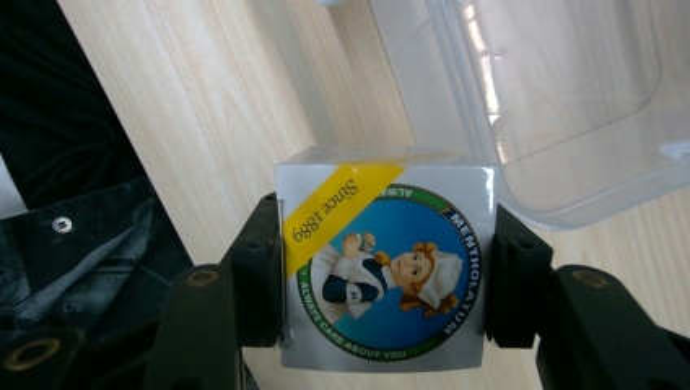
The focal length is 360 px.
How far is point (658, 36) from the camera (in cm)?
23.9
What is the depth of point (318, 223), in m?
0.08
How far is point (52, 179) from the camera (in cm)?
24.4
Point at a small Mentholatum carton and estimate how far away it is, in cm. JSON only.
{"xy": [389, 207], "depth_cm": 7.9}
